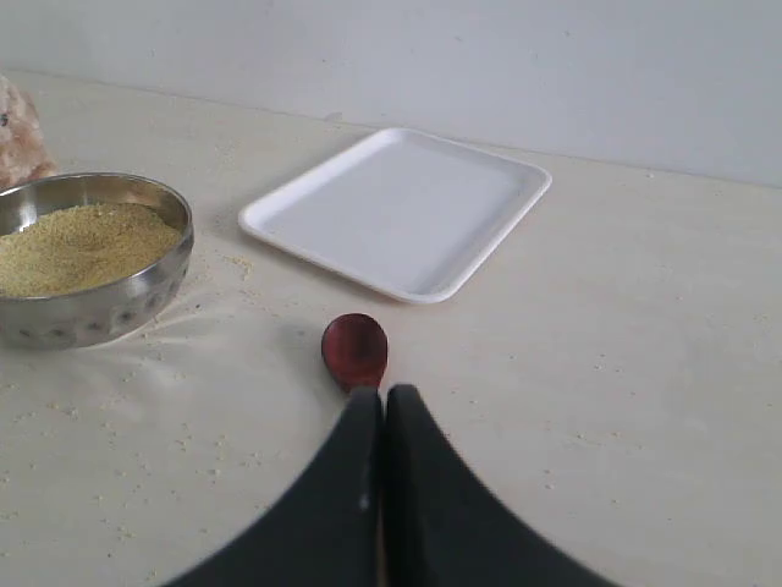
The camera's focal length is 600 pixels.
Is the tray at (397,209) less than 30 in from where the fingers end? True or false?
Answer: true
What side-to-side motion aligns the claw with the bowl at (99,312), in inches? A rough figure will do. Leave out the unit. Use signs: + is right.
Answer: -6
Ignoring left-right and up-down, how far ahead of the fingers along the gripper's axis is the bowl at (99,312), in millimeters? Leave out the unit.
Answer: 199
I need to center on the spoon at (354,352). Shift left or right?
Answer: left
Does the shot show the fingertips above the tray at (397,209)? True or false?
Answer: false
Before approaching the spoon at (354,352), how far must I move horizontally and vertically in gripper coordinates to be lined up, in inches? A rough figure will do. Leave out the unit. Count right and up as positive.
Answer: [-1, -4]
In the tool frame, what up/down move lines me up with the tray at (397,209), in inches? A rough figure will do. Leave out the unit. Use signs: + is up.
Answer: -3
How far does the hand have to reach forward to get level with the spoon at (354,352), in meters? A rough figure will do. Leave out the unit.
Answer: 0.23
